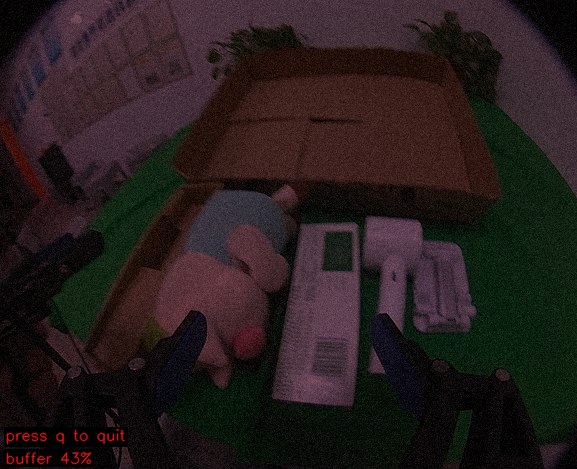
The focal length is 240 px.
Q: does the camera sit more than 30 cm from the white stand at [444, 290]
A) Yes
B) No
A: B
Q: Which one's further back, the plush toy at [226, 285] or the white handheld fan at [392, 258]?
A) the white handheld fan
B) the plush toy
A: A
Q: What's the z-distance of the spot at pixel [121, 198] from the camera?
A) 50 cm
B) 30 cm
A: A
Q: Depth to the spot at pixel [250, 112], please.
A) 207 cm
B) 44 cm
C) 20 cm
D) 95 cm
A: B
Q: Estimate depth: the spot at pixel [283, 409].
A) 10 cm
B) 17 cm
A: B
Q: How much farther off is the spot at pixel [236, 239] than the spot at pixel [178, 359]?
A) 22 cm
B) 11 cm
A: B
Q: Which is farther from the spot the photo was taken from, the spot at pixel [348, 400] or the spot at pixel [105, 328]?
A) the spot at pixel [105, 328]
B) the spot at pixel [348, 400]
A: A
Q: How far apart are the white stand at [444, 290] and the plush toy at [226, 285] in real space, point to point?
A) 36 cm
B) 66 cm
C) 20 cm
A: C
